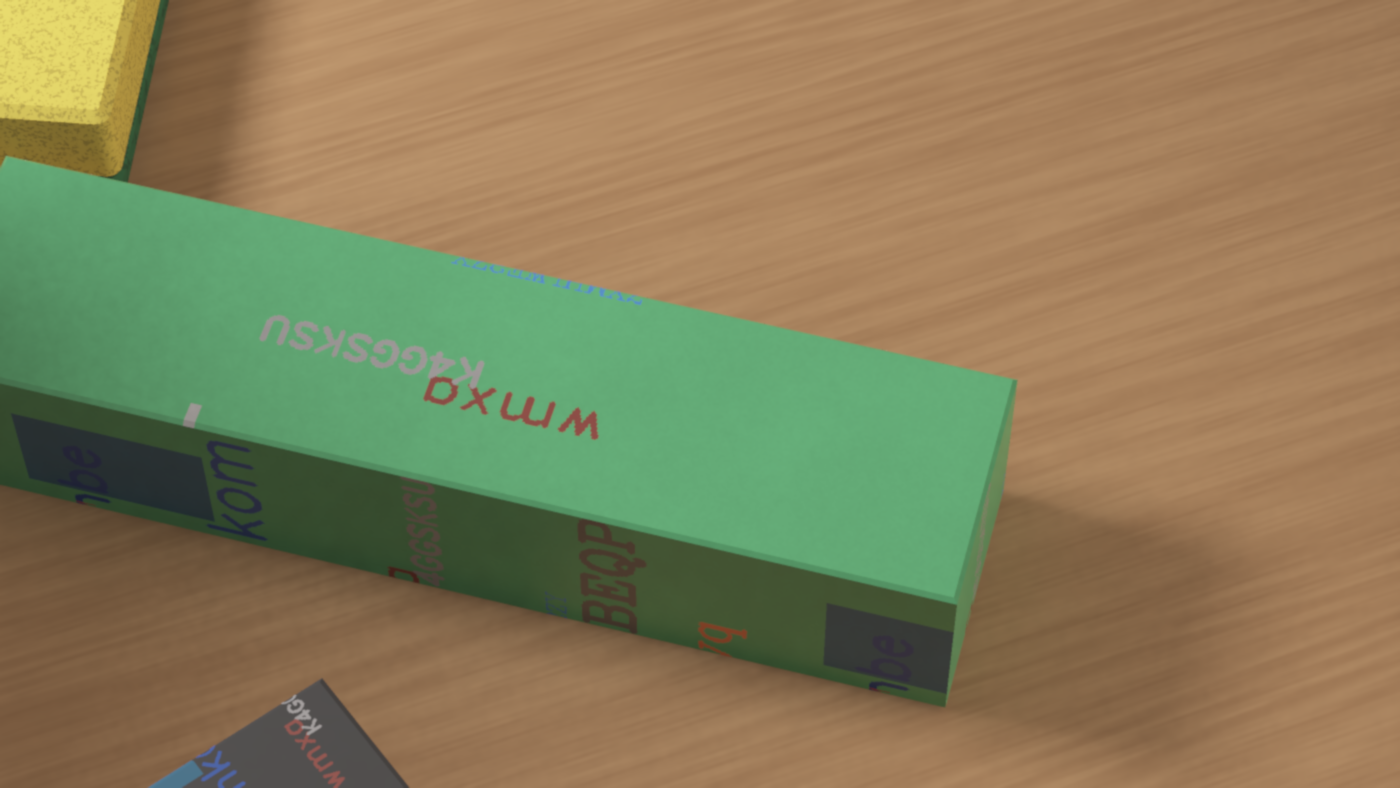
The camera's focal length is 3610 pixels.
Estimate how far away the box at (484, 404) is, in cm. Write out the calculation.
Actual span ≈ 6.0 cm
Edges: (444, 589), (515, 269)
Apparent span = √((515 - 444)² + (589 - 269)²) = 328 px
Distance from the camera = focal length × actual span / apparent span = 3610 × 6.0 / 328 = 66.0 cm
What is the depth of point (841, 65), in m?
0.737
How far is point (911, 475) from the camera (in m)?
0.636
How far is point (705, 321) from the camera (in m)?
0.655
